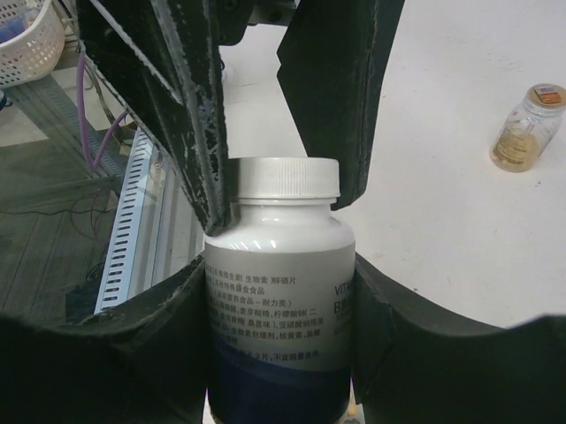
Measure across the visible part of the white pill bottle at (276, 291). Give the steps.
Physical size ~ 4.5 cm
Edge pixels: (207, 291), (351, 291)
Apparent size = 351 - 207 = 144 px
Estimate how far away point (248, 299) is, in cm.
9.6
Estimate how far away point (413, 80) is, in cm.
53.2
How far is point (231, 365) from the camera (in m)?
0.101
